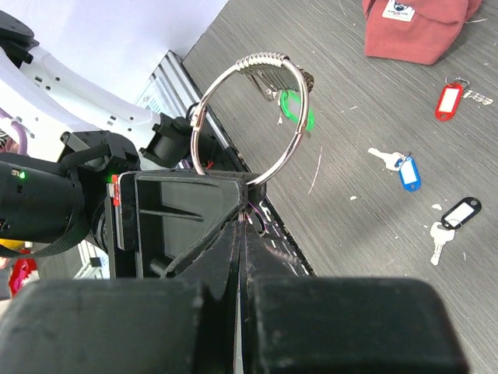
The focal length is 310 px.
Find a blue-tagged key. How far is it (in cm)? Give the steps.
Pixel: (408, 173)
Edges: (404, 159), (414, 191)
Apparent size = √((414 − 404)² + (191 − 159)²) = 34 px
True size ≈ 4.4 cm
Distance from the camera = focal length × true size ÷ apparent size = 310 × 4.4 ÷ 34 = 40.1 cm
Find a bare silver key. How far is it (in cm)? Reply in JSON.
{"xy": [441, 235], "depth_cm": 37.6}
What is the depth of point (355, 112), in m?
0.46
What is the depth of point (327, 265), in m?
0.46
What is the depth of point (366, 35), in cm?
44.1
